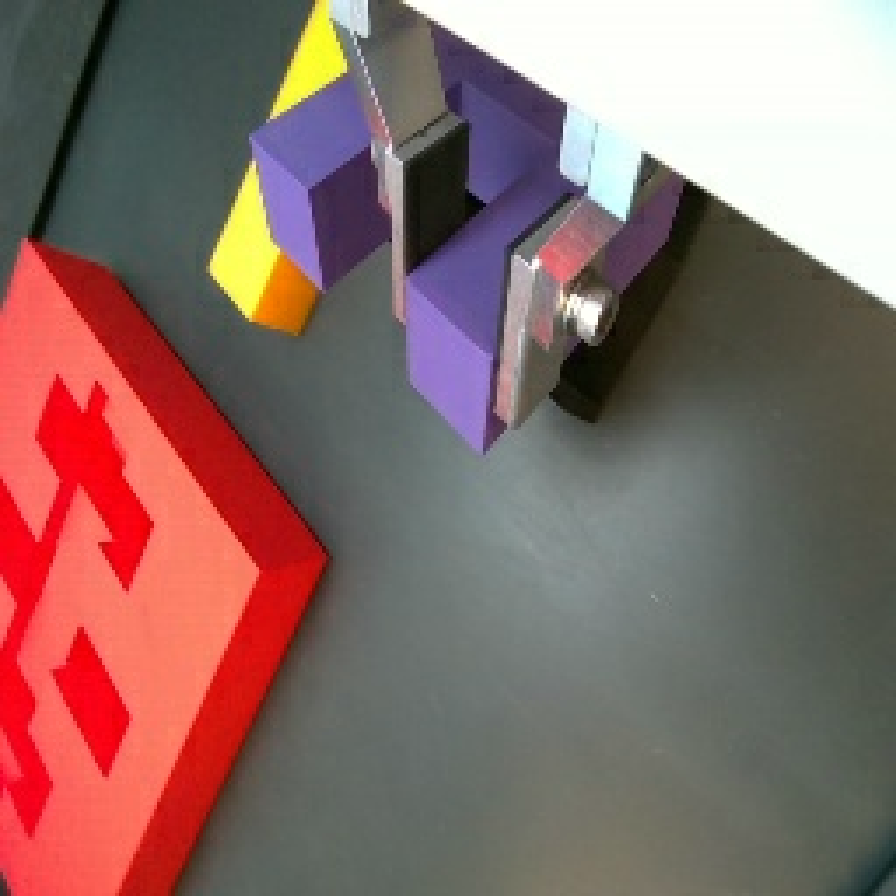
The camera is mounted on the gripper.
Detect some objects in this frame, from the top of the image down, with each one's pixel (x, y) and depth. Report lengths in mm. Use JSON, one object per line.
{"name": "yellow block", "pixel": [250, 267], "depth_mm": 267}
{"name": "red board with cutouts", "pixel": [155, 582], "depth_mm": 267}

